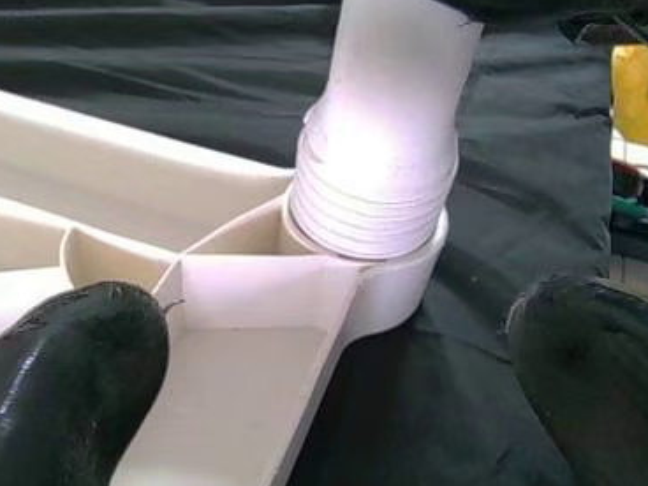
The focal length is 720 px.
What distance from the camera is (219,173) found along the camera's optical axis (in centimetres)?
24.2

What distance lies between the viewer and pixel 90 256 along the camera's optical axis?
198 mm

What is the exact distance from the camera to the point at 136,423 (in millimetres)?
90

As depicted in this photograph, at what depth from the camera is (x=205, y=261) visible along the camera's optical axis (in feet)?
0.654

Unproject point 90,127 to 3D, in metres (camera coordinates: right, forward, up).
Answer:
(-0.081, 0.246, 0.040)

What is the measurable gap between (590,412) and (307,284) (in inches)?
5.08

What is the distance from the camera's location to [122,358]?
0.279ft

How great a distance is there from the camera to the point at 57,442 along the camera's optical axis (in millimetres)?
64

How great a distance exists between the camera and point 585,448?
8.4 centimetres

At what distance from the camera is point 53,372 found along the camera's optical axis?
71 mm

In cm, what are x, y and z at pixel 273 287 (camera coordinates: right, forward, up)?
(-1.5, 20.7, -1.3)

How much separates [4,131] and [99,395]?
20.5 centimetres

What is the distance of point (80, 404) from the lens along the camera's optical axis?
7.2 cm

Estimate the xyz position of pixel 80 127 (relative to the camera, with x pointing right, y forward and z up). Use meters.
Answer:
(-0.085, 0.245, 0.040)
